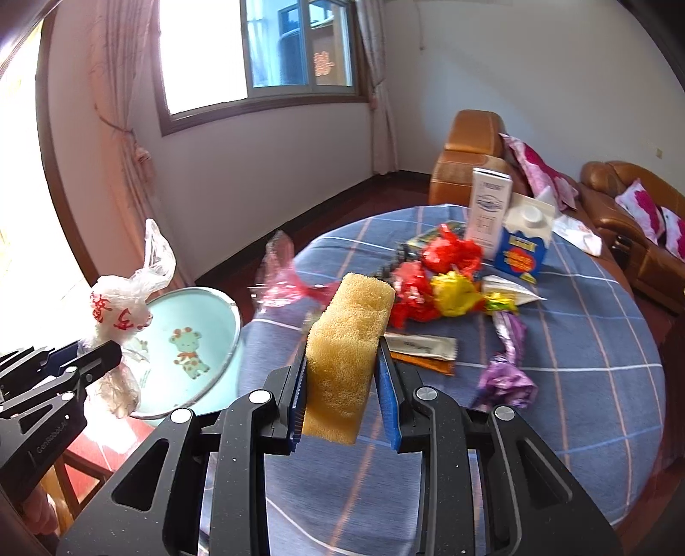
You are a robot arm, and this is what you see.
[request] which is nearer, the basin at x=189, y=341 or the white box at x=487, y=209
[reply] The white box.
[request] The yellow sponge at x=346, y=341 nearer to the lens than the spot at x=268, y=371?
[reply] Yes.
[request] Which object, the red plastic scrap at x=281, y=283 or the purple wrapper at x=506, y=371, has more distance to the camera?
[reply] The red plastic scrap.
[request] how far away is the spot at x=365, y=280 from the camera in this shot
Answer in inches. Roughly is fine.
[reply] 5 in.
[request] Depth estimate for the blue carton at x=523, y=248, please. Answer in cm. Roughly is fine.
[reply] 30 cm.
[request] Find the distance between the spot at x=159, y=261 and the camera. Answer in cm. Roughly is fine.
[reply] 19 cm.
